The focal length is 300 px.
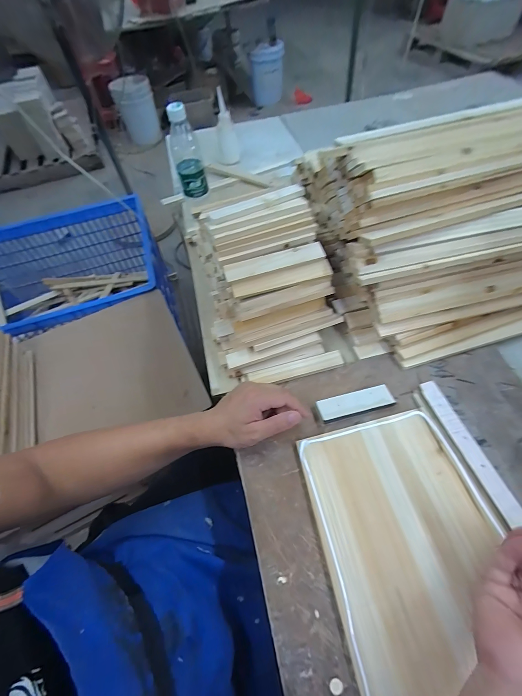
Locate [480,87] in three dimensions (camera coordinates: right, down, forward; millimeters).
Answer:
(833, -989, 1149)

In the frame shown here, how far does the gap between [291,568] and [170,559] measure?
0.539 feet

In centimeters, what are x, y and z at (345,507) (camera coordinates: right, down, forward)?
(11.7, 22.0, 41.9)

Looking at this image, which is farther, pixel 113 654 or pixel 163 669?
pixel 163 669

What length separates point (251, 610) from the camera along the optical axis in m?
0.43

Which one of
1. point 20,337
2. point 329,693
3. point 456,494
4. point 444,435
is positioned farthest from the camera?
point 20,337

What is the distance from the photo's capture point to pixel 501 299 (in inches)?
19.15

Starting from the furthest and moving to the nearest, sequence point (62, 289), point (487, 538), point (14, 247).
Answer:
1. point (62, 289)
2. point (14, 247)
3. point (487, 538)

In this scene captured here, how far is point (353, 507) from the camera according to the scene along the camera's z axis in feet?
1.37

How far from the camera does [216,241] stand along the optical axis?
437 millimetres

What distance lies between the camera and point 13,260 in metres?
1.38

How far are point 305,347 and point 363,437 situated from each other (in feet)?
0.53

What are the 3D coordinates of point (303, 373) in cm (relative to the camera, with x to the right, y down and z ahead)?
(6.9, 4.1, 48.9)

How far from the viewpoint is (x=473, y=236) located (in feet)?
1.47

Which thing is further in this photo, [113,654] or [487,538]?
[487,538]

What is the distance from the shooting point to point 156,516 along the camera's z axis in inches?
18.65

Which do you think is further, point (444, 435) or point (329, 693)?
point (444, 435)

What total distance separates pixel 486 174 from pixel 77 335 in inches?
43.69

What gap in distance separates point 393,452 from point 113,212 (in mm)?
1459

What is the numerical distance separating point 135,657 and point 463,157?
0.72 meters

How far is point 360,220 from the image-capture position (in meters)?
0.43

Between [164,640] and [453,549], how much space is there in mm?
344

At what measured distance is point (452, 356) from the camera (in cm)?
49.4
